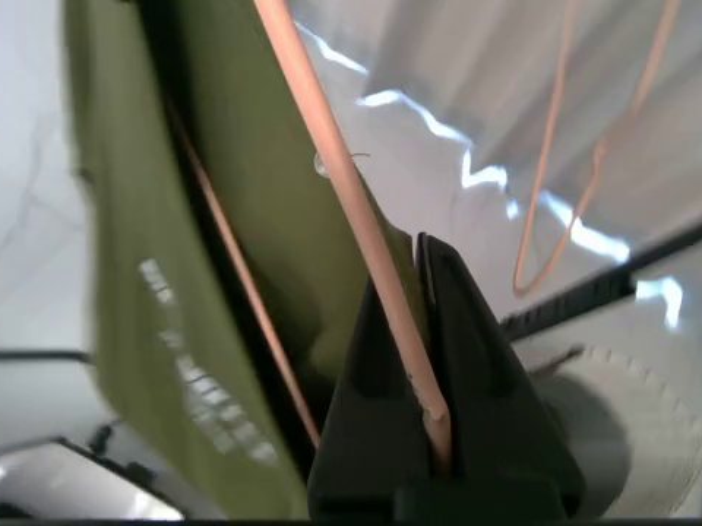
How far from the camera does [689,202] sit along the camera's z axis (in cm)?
115.3

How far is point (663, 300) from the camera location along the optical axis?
56.24 inches

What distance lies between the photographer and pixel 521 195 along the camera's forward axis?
1.39 m

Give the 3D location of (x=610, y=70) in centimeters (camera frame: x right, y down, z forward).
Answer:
(57.7, -42.7, 100.7)

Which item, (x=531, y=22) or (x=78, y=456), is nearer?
(x=78, y=456)

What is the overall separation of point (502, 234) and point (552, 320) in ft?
2.70

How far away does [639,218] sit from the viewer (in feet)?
4.22

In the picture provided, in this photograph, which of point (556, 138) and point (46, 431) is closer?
point (46, 431)

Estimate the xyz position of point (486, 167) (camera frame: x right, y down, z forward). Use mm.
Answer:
(406, -287, 1388)

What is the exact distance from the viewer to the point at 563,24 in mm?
1008

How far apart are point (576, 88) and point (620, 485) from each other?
871mm

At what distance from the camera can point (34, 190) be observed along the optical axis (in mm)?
1153

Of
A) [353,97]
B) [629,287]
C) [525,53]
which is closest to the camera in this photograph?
[629,287]

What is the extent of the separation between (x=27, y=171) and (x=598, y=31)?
1.35 metres

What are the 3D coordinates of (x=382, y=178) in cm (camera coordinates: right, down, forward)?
(9.3, -24.4, 136.1)

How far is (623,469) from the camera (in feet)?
2.96

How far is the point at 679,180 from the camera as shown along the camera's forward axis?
112.2 cm

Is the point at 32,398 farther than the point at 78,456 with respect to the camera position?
Yes

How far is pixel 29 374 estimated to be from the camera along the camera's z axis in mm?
1014

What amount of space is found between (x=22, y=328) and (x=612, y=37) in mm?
1410

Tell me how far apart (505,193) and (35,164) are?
1273 mm

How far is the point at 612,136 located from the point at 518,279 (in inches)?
17.67

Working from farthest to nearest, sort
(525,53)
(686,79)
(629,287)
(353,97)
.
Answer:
(353,97), (525,53), (686,79), (629,287)
